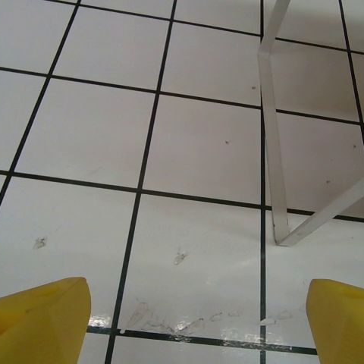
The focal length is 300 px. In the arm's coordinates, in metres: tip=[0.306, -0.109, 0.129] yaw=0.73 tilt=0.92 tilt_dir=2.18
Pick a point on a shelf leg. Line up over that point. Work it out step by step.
Shelf leg: at (268, 152)
Going straight down, the gripper lands at: (171, 311)
Offset right in the picture ≈ 0.081 m
Offset up in the picture ≈ 0.129 m
Picture right, in the arm's axes = (cos(yaw), sin(yaw)) = (cos(0.73), sin(0.73)) = (0.745, 0.667)
Picture up, in the arm's axes = (-sin(yaw), cos(yaw)) = (-0.667, 0.745)
Move = offset right * picture right + offset up * picture up = 0.081 * (0.745, 0.667) + 0.129 * (-0.667, 0.745) = (-0.026, 0.150) m
Target = tip + move = (0.306, -0.109) + (-0.026, 0.150) = (0.280, 0.041) m
Distance to move = sqrt((-0.026)^2 + 0.150^2) = 0.152 m
Lined up before the move (within 0.02 m)? 0.152 >= 0.02, so no
